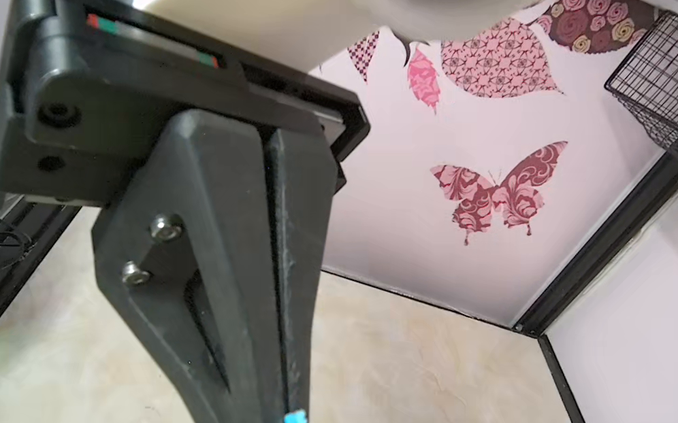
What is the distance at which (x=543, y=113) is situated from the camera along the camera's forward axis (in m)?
0.62

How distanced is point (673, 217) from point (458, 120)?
31.2 centimetres

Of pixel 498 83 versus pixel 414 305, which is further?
pixel 414 305

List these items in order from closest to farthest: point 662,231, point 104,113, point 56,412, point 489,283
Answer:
point 104,113 → point 56,412 → point 662,231 → point 489,283

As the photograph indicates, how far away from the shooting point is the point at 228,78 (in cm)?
11.2

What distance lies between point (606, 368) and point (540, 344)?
0.11 meters

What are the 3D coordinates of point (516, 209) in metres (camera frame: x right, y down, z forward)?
(0.257, 0.000, 0.695)

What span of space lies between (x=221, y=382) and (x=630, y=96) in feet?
2.00

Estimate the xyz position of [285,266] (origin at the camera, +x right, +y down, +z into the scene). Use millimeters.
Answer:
(-13, 12, 106)

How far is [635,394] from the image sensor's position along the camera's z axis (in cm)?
60.2

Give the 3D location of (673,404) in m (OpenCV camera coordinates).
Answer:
(0.394, 0.217, 0.557)

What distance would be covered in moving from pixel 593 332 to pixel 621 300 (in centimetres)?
5.8

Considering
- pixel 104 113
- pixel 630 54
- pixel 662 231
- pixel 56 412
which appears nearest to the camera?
pixel 104 113

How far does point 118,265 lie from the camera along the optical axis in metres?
0.12

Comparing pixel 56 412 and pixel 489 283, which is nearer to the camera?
pixel 56 412

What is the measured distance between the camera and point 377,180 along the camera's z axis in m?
0.67

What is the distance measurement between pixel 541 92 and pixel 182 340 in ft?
1.95

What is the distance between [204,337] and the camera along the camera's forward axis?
0.12 metres

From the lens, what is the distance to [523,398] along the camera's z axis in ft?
2.05

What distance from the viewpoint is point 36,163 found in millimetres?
105

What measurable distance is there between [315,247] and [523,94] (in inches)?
22.31

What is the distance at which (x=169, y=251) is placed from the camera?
0.380ft
